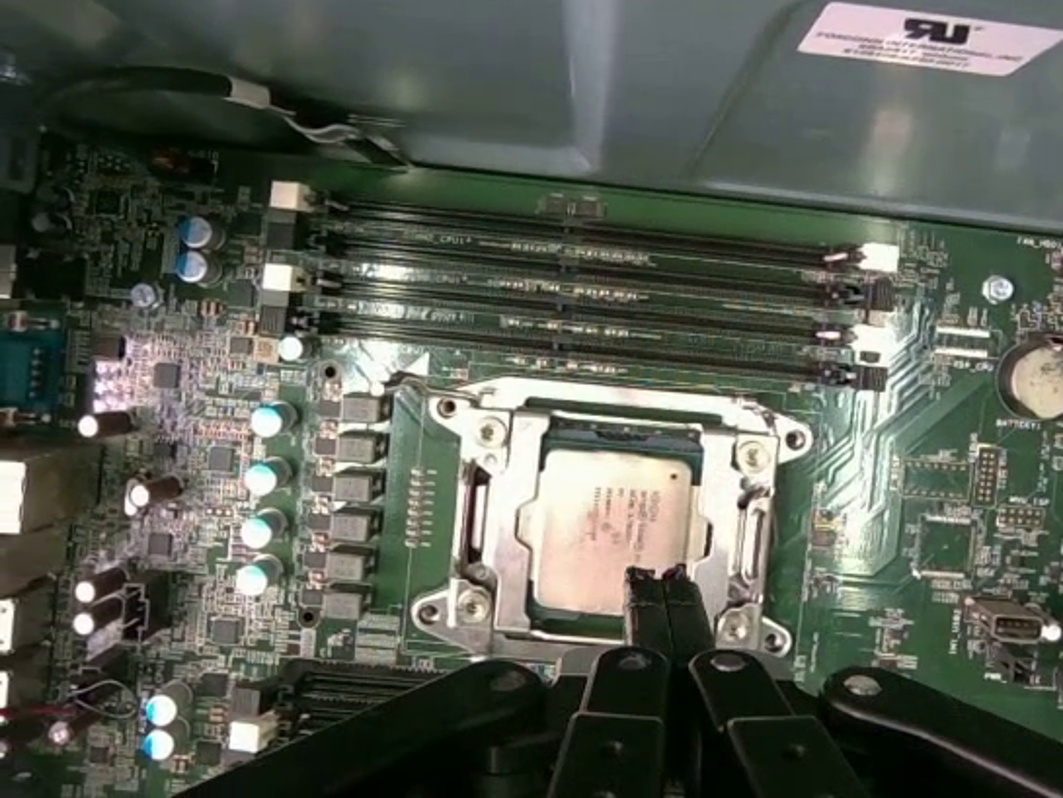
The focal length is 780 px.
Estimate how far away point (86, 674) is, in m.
0.202
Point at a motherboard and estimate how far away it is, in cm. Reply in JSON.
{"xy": [383, 416], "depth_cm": 20.6}
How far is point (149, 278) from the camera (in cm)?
20.7
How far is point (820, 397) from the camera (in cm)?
21.3
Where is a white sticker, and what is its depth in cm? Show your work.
Pixel: (855, 32)
Endpoints: (814, 26), (1041, 54)
Size in pixels = sqrt((1041 - 814)**2 + (54 - 26)**2) = 229 px
Real size ~ 3.0 cm
Distance from the camera = focal length * real size / size in pixels = 780 * 3.0 / 229 = 10.2 cm
